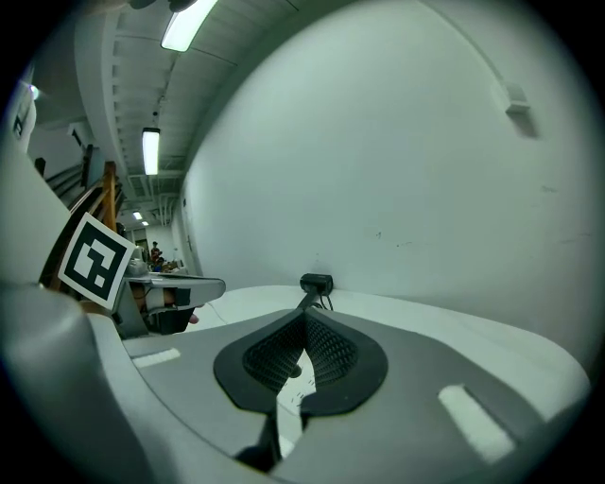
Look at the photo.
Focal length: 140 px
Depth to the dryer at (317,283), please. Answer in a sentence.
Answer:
The camera is 0.510 m from the dryer at (317,283).
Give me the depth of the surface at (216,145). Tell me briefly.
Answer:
Approximately 1.054 m.
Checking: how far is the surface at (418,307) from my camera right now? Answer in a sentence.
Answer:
Its depth is about 0.326 m.
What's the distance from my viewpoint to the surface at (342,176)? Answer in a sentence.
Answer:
I'd estimate 0.449 m.
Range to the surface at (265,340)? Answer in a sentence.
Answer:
I'd say 0.066 m.
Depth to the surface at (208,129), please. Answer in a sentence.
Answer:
I'd say 1.173 m.
